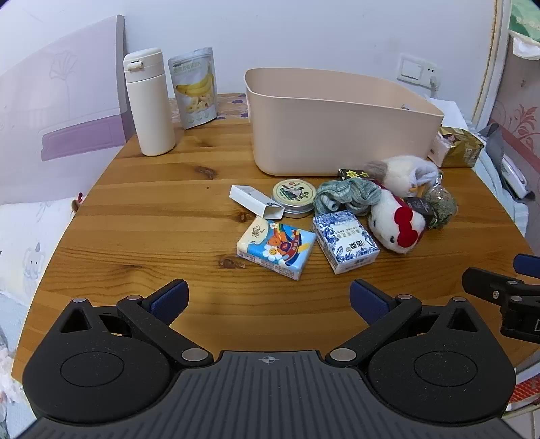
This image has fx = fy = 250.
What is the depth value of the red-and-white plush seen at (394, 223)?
22.7 centimeters
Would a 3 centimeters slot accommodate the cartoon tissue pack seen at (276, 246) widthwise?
nope
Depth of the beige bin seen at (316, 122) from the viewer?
27.1 centimeters
